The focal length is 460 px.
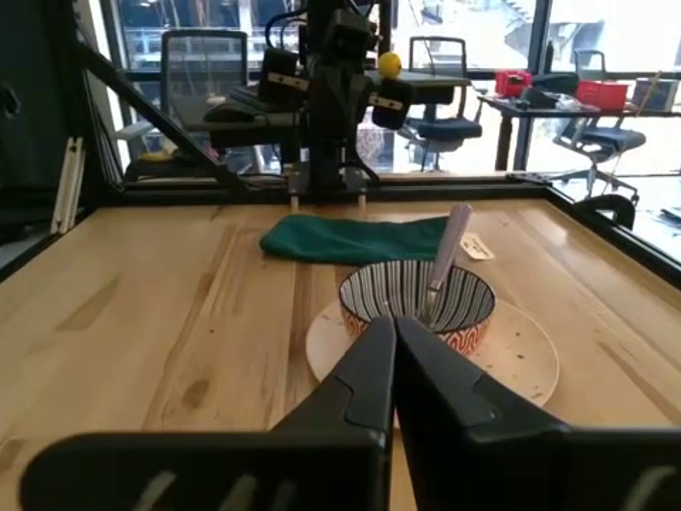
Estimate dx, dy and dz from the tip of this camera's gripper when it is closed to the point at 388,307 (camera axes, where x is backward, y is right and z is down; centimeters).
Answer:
(-29.8, 2.9, 2.7)

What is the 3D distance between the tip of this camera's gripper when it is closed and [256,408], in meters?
0.25

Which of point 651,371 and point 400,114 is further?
point 400,114

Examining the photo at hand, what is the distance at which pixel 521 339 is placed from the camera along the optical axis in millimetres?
399

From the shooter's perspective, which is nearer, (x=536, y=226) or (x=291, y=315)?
(x=291, y=315)

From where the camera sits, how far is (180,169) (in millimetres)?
855

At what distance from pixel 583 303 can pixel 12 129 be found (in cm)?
80.0

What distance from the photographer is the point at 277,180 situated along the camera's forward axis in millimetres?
793

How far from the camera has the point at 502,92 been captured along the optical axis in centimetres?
271.8

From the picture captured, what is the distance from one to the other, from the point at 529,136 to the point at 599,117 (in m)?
1.22

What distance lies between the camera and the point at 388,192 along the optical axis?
76.5 cm

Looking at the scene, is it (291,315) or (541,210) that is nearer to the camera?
(291,315)

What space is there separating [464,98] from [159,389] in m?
3.51

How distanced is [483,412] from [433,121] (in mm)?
3520

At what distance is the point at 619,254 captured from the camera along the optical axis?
56.7 cm

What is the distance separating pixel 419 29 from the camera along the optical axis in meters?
3.43

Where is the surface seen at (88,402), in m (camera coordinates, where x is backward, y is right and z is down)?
(-0.336, -0.182, 0.106)

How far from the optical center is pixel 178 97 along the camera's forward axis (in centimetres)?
221.5

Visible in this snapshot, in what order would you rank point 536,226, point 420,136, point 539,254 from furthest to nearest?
point 420,136, point 536,226, point 539,254

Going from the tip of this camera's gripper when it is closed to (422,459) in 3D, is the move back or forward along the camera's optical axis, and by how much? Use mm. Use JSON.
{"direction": "back", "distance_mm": 31}

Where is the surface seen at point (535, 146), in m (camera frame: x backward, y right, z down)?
(-3.591, 1.544, -0.858)

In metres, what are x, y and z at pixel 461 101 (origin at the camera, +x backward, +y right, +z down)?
(-3.451, 0.918, -1.162)

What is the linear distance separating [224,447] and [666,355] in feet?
1.50

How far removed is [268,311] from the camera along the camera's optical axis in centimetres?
44.9

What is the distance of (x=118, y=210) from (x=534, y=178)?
27.54 inches

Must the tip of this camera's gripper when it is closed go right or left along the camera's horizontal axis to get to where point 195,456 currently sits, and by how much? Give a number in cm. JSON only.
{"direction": "left", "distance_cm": 2.5}

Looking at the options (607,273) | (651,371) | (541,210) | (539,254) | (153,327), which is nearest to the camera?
(651,371)
